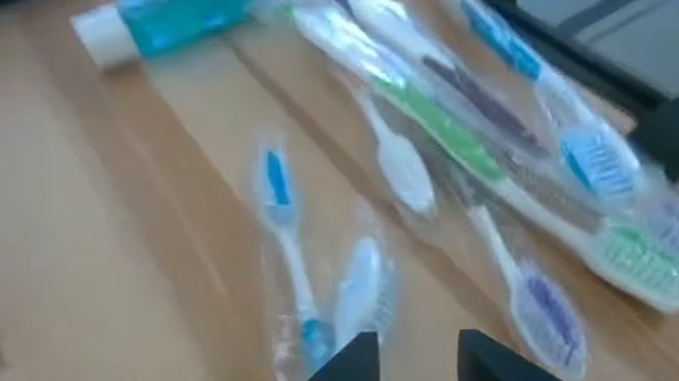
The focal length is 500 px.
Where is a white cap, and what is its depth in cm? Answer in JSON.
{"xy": [101, 28], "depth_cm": 21.6}
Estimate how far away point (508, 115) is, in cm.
17.8
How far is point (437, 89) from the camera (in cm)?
18.3
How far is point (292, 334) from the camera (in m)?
0.153
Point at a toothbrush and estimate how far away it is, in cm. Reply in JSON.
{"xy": [542, 310], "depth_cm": 13.5}
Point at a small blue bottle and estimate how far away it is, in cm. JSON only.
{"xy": [141, 26], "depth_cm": 22.2}
